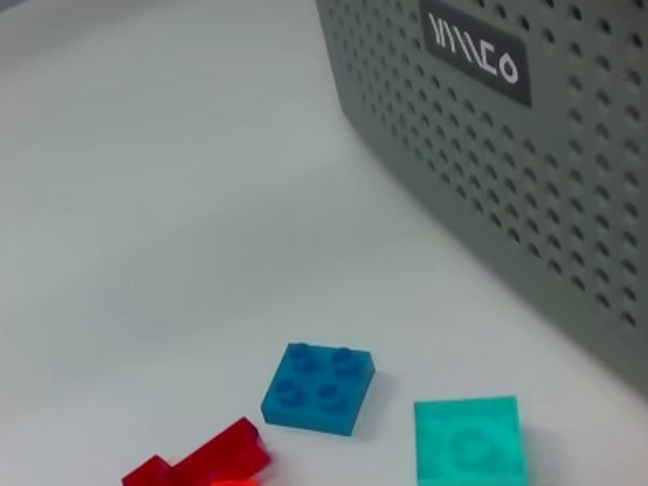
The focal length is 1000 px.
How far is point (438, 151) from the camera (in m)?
0.360
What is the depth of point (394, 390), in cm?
34.9
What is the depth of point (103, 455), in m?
0.365
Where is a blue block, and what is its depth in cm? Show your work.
Position in the image: (318, 387)
Opposite edges: (272, 380), (365, 395)
Size in pixels = sqrt((365 - 272)^2 + (395 - 380)^2) = 94 px
Actual size: about 3.2 cm
Depth = focal length * actual size / size in pixels = 1000 * 3.2 / 94 = 34.0 cm
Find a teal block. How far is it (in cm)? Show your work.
Position in the image: (470, 447)
Opposite edges: (415, 452), (524, 447)
Size in pixels = sqrt((524 - 415)^2 + (452 - 447)^2) = 109 px
Actual size: about 3.2 cm
Depth = focal length * actual size / size in pixels = 1000 * 3.2 / 109 = 29.4 cm
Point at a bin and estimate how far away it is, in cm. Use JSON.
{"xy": [505, 109], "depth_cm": 30.1}
